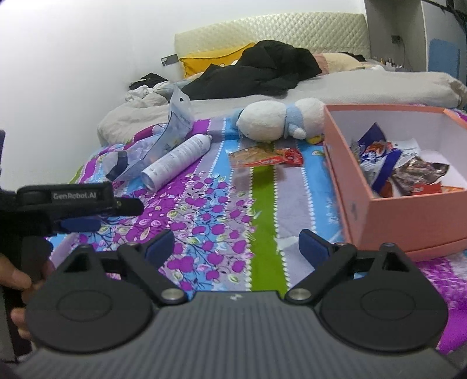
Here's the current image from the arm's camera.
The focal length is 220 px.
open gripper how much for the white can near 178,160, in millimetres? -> The white can near 178,160: about 56 mm.
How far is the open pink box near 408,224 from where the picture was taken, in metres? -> The open pink box near 408,224 sits about 0.169 m away.
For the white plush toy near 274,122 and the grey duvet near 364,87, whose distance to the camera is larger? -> The grey duvet, by depth.
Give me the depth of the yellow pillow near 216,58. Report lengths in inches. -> Estimated at 63.4 in.
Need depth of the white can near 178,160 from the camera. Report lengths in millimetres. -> It's roughly 503 mm from the lens.
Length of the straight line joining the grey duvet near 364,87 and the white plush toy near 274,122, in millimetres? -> Approximately 468 mm.
